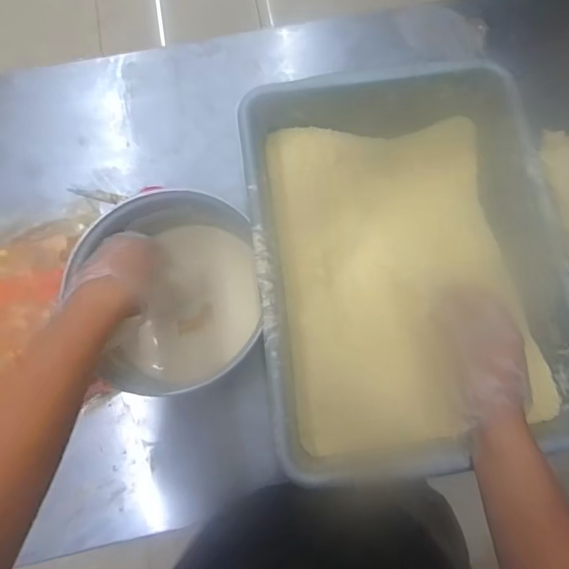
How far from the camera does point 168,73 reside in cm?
74.2

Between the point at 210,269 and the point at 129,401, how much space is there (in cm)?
20.4

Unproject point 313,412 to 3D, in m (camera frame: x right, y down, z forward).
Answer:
(0.035, 0.143, 0.541)

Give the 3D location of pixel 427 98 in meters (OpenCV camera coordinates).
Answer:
(0.194, -0.252, 0.606)

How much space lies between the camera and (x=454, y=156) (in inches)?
25.24

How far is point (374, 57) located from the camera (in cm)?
78.8

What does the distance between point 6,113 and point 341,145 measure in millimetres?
532

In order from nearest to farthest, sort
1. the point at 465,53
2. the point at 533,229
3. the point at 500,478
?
1. the point at 500,478
2. the point at 533,229
3. the point at 465,53

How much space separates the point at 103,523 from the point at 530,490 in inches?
19.44

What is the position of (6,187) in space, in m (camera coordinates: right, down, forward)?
(-0.410, -0.147, 0.727)

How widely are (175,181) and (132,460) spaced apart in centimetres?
38.9

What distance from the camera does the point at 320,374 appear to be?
0.552m

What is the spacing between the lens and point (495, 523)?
42.4 cm

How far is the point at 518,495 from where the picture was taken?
402 mm

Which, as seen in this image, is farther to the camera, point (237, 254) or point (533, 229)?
point (237, 254)

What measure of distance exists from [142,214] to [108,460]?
0.316 meters

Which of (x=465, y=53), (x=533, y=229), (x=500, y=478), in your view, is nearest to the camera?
(x=500, y=478)

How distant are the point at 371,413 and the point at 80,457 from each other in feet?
1.209

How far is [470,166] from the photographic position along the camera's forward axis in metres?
0.634

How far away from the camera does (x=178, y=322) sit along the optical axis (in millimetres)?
640

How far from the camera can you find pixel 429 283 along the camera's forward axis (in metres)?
0.591

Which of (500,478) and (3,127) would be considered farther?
(3,127)
